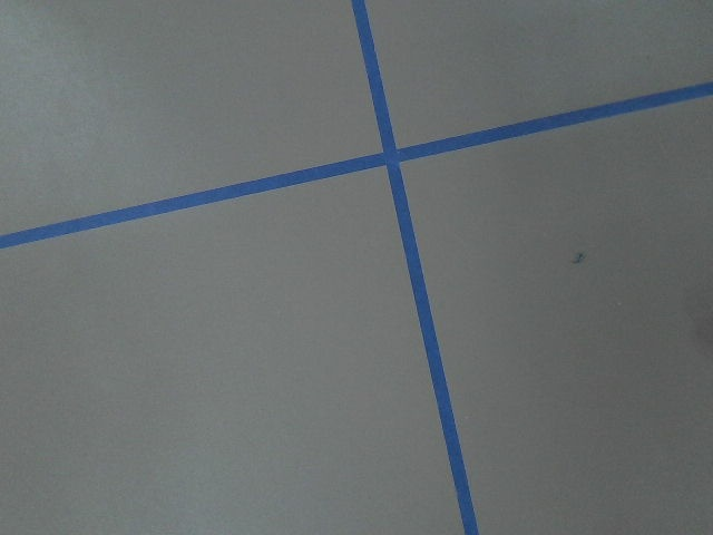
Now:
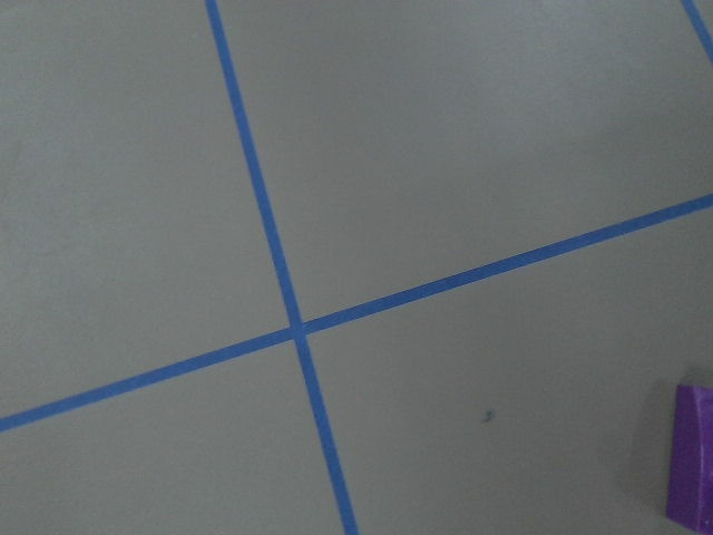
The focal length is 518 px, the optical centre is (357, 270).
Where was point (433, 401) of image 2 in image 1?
[524, 239]
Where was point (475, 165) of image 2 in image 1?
out of view
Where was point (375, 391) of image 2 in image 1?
[467, 224]
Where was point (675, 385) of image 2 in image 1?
out of view
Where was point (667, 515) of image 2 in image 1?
out of view
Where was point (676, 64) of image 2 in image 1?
out of view
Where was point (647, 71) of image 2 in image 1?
out of view
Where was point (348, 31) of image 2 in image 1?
out of view
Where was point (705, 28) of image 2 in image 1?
out of view
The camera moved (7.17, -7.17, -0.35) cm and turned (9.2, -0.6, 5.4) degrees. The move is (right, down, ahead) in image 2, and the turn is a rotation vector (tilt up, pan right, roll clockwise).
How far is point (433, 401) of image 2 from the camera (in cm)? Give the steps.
Match in image 1: (524, 239)
Lens distortion: small
Corrected for the turn = (524, 239) rotated by (-9.2, 0.6, -5.4) degrees = (530, 306)
Shift in x = 530 − 433 = 97 px
Pixels from centre = 530 − 357 = 173 px
Depth = (focal length × move right − pixels from centre × move ahead) ÷ shift = (518 × 7.17 − 173 × (-0.35)) ÷ 97 = (3714.06 − (-60.55)) ÷ 97 = 3774.61 ÷ 97 = 38.9 cm
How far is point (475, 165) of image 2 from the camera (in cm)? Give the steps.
Match in image 1: out of view, so can't triangulate
Depth ≈ 42.6 cm
